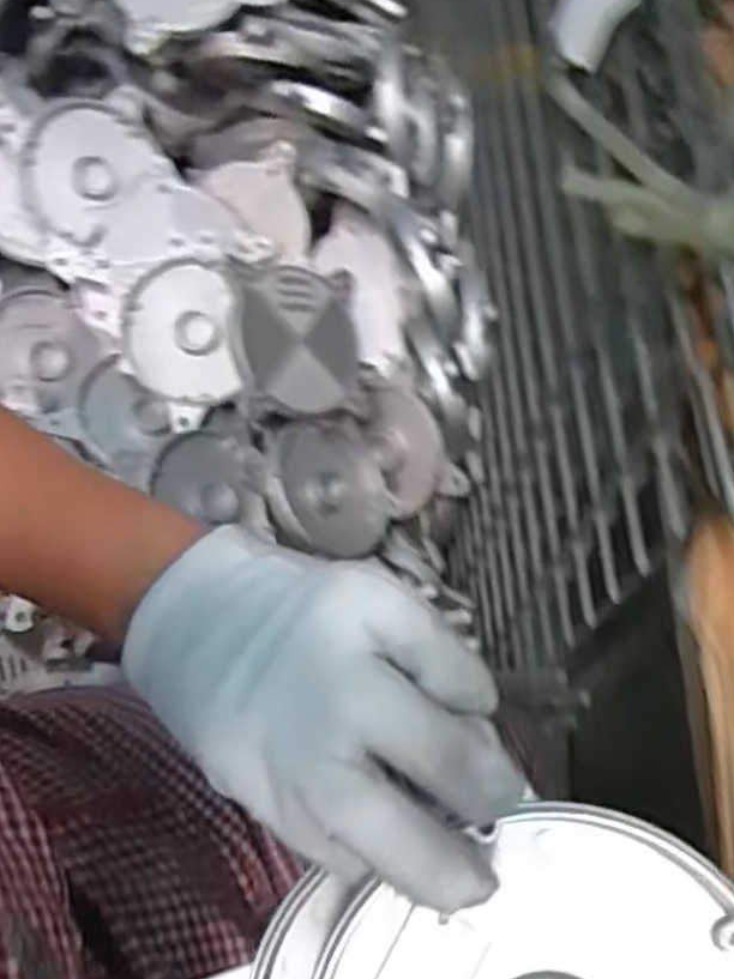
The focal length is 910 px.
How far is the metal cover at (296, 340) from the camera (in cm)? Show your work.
Edge pixels: (296, 266), (296, 416)
Physical size ≈ 14.5 cm
Size in pixels = 416 - 266 = 150 px
Depth = focal length × physical size / size in pixels = 910 × 14.5 / 150 = 88.0 cm
